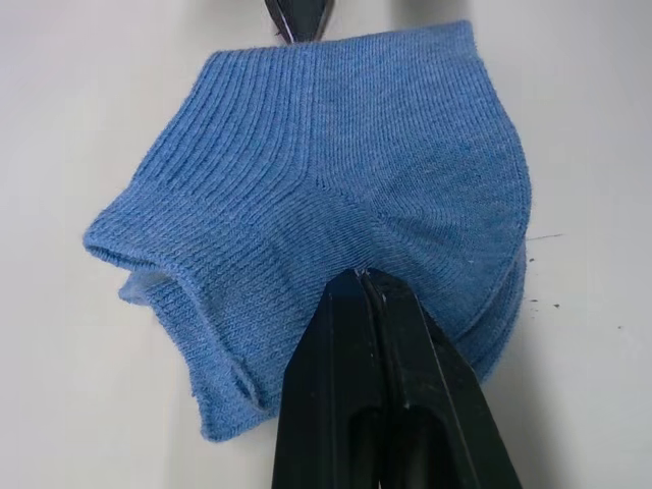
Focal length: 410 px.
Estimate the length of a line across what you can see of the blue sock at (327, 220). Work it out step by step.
True size: about 9.5 cm
Edge pixels: (126, 268), (526, 173)
Size in pixels = sqrt((526 - 126)^2 + (268 - 173)^2) = 411 px
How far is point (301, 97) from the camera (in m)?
0.118
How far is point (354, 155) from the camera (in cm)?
10.9
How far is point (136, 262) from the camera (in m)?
0.090
